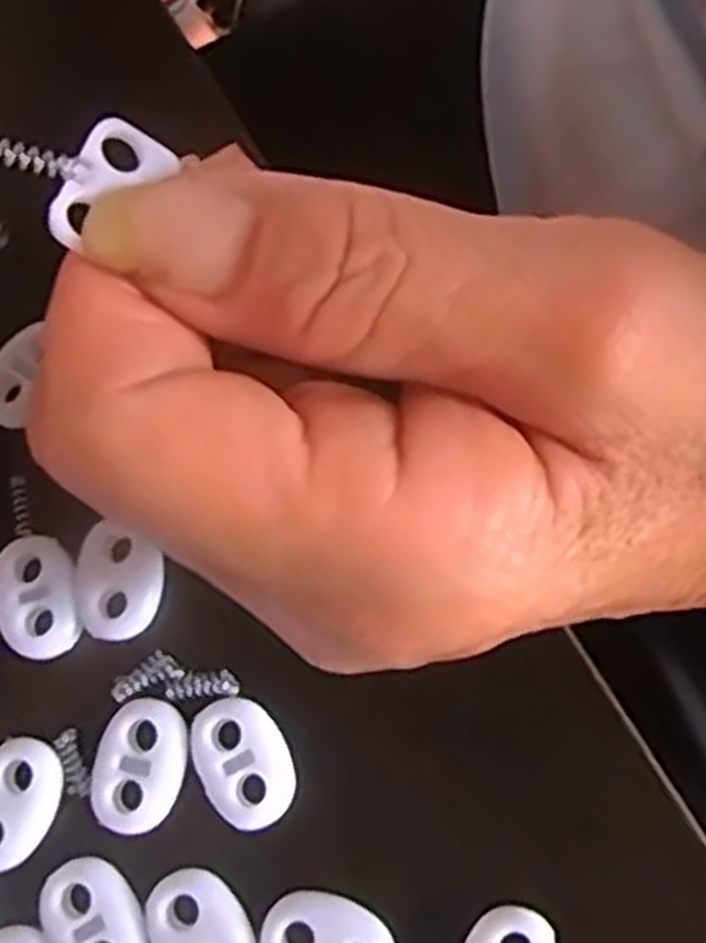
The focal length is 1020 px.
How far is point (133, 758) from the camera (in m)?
0.176
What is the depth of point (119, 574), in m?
0.185
